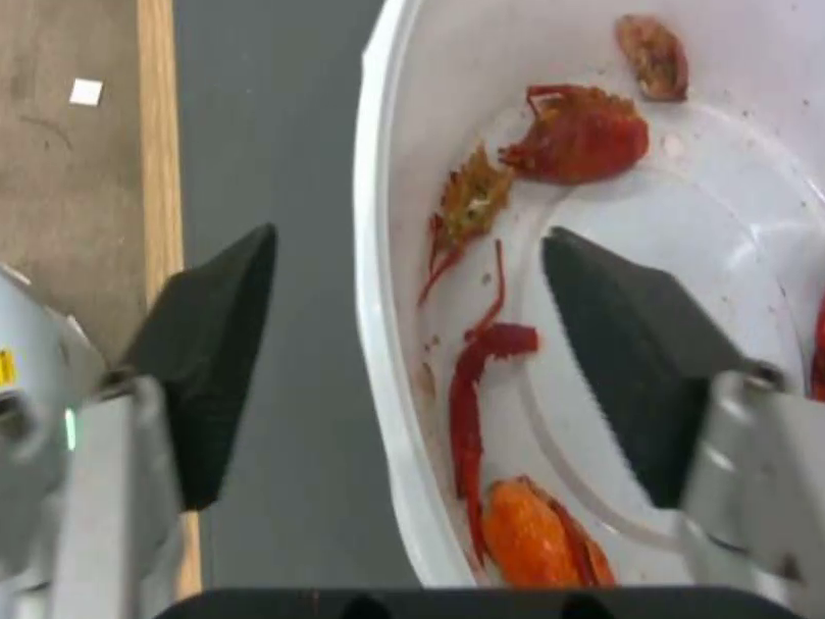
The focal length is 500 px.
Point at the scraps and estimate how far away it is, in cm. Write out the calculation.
Position in the image: (579, 134)
Edges: (529, 130), (648, 143)
Apparent size = sqrt((648 - 529)^2 + (143 - 130)^2) = 120 px
True size ≈ 4.6 cm
Distance = focal length * true size / apparent size = 500 * 4.6 / 120 = 19.2 cm
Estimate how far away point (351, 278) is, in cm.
19.9
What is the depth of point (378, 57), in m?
0.117
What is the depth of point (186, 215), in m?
0.205
